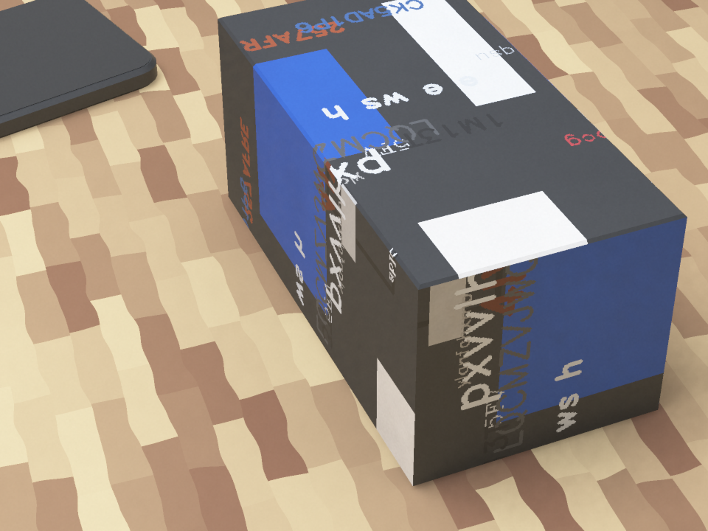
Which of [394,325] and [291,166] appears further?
[291,166]

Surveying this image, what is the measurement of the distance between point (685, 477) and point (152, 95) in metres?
0.244

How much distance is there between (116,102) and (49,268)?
9.5 centimetres

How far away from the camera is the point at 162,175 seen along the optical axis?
1.710ft

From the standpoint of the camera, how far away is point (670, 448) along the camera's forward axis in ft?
1.376

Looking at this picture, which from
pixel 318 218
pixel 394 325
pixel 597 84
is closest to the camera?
pixel 394 325

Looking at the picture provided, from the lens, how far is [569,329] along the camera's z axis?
1.304 ft

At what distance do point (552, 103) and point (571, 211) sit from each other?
50 mm

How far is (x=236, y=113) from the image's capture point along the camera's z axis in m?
0.477

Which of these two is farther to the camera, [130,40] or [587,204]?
[130,40]

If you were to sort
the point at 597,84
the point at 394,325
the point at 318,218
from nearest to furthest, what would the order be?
the point at 394,325
the point at 318,218
the point at 597,84

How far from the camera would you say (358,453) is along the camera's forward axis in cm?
41.8

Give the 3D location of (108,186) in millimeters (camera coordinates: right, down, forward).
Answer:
(-79, -25, 516)

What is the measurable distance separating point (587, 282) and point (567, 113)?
0.058m

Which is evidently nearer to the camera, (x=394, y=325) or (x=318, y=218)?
(x=394, y=325)

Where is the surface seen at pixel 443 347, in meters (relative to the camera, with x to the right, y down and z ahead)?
(0.021, 0.020, 0.383)

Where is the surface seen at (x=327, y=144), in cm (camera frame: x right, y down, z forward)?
(-0.7, -3.2, 41.6)

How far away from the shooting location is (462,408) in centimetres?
39.8

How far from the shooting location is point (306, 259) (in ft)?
1.465

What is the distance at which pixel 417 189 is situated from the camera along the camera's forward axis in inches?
15.74

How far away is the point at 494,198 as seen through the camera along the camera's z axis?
397mm

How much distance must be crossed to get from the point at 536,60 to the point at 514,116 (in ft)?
0.516

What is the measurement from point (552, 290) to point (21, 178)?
0.681ft
